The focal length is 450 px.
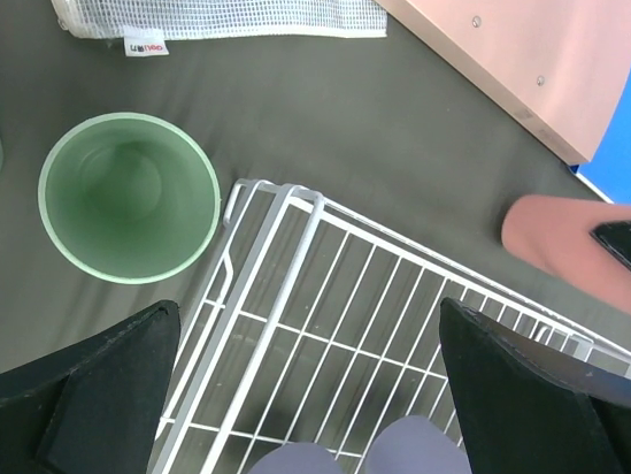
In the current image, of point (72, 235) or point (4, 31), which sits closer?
point (72, 235)

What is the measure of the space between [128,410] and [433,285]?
0.35 meters

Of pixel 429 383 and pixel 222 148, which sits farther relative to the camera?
pixel 429 383

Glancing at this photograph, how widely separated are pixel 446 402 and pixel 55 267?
379mm

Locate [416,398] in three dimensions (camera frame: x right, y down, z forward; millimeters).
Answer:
(100, 160, 440)

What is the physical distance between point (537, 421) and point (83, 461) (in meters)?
0.09

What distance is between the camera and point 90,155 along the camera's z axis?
0.28 m

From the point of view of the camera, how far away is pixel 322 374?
388mm

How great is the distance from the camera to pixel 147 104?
29.2 cm

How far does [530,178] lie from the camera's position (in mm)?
458

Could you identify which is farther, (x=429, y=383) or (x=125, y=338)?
(x=429, y=383)

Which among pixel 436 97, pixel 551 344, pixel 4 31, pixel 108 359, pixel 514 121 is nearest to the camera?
pixel 108 359

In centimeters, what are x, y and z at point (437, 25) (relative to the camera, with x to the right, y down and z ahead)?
(9.3, -16.1, 35.0)

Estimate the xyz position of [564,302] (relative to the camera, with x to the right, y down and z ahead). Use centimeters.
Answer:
(28.7, 7.5, 51.7)

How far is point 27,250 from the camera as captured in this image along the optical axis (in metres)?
0.27

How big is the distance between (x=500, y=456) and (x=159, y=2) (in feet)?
0.97

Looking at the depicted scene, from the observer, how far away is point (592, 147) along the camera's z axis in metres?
0.45

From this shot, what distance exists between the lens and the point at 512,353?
0.10 m

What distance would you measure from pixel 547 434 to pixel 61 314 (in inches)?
11.66

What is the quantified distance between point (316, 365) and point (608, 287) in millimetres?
236

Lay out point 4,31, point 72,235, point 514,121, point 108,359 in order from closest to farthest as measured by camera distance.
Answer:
point 108,359 → point 72,235 → point 4,31 → point 514,121

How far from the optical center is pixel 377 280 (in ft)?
1.30

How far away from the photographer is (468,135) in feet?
1.35
